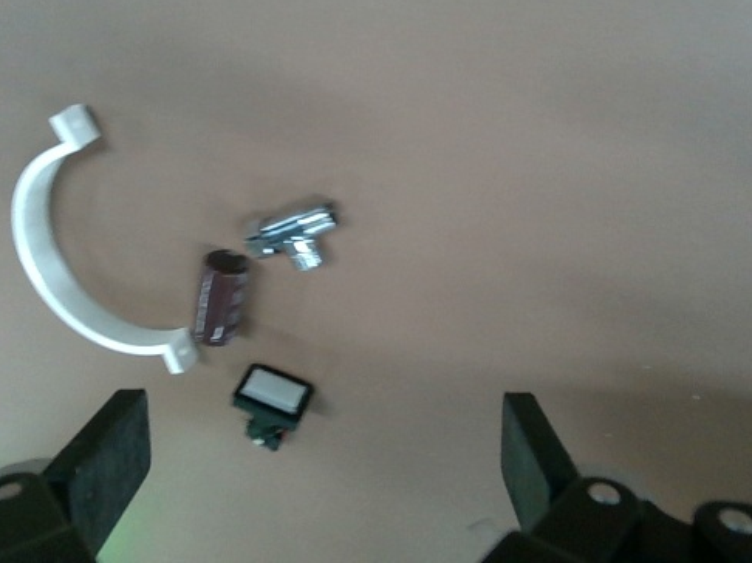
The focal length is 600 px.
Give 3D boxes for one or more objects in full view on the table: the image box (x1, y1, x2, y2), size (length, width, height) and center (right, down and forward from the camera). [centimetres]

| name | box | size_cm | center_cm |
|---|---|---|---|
| silver metal pipe fitting | [244, 201, 337, 271] | [5.9, 3.8, 2.2] | [-4.9, -2.8, 38.0] |
| brown cylindrical capacitor | [193, 249, 248, 346] | [6.1, 2.9, 2.8] | [-10.3, 1.1, 41.0] |

